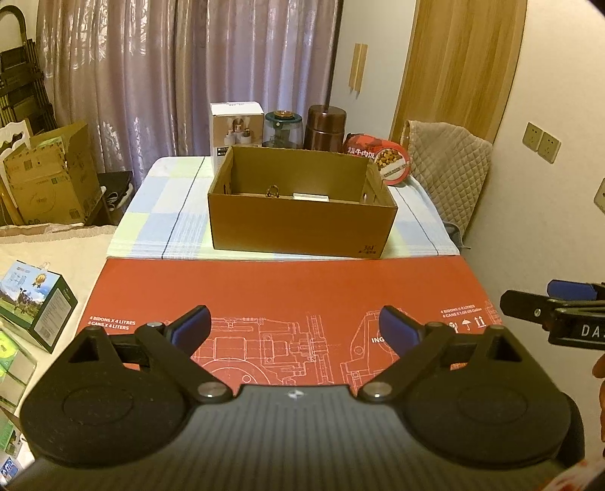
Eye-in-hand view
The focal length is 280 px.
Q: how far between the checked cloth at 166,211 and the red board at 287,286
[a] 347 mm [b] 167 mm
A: [a]
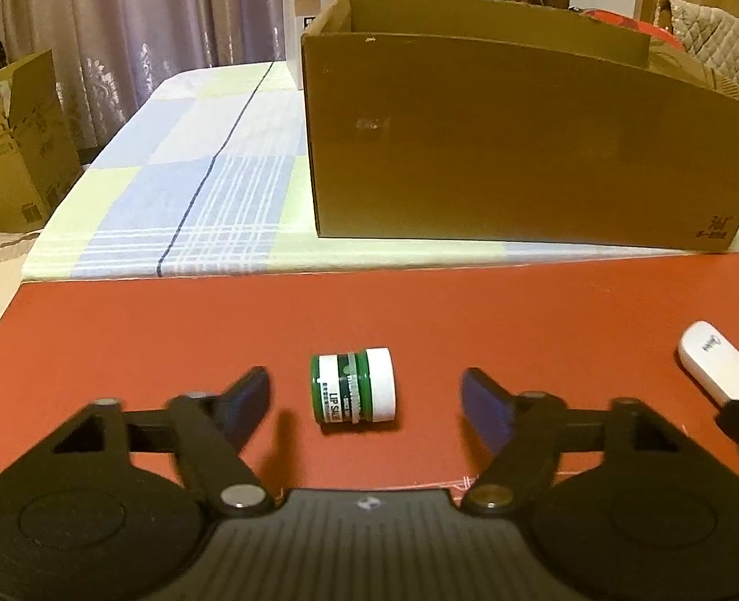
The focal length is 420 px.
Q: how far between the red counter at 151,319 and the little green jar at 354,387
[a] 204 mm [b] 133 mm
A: [b]
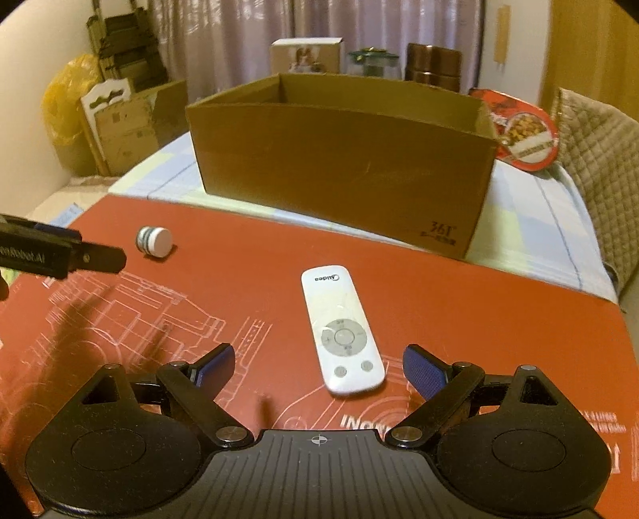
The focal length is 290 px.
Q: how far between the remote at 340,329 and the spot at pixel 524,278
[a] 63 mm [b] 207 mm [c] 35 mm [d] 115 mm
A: [b]
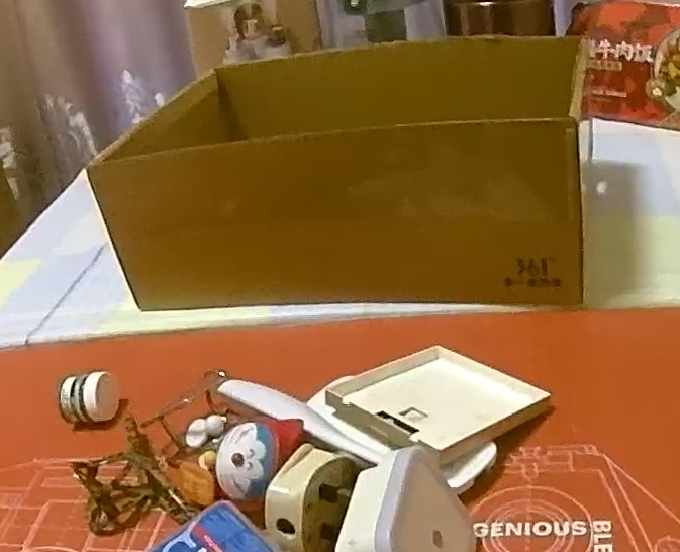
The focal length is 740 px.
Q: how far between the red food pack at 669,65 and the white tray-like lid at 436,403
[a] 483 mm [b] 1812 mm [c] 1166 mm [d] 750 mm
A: [a]
